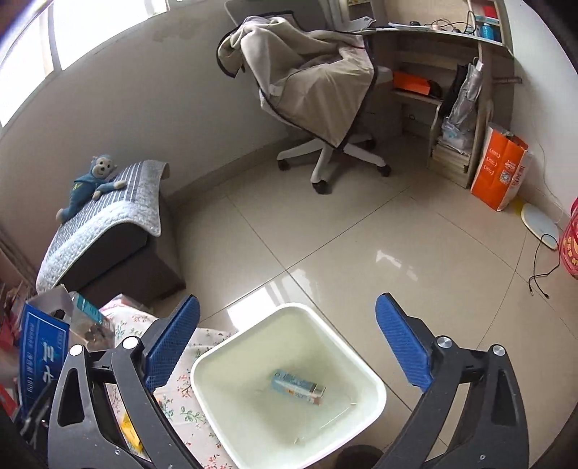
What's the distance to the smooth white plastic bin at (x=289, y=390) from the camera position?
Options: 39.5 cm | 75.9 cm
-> 39.5 cm
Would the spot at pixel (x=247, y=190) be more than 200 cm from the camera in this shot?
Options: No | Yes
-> No
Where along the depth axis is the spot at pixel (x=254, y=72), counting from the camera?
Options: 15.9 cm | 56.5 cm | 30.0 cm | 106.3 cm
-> 56.5 cm
